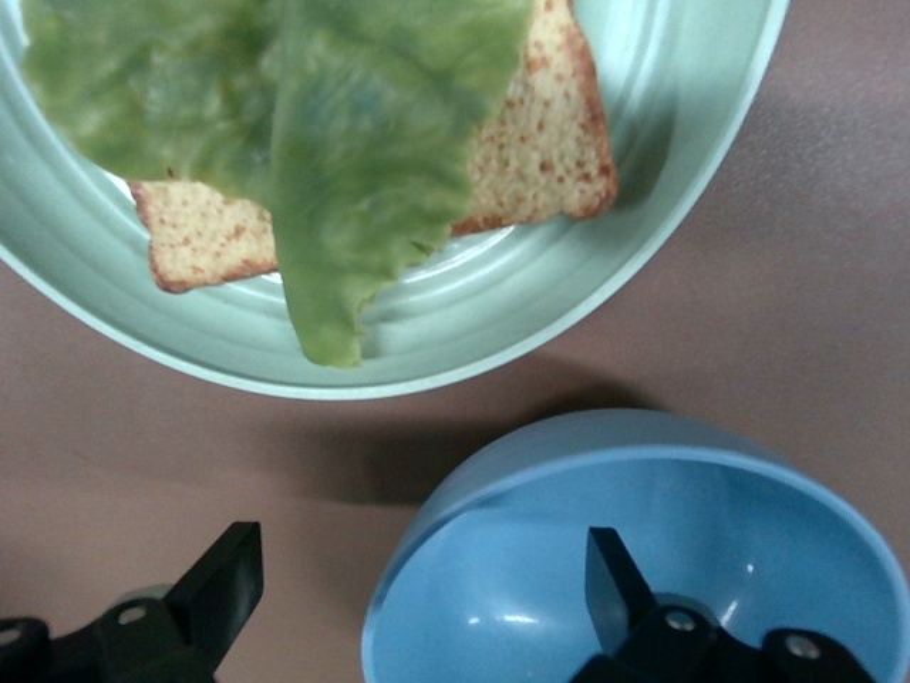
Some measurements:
Q1. Which is in closer range of the fingertips, the green plate seen at [680, 64] or the blue bowl seen at [478, 601]?
A1. The blue bowl.

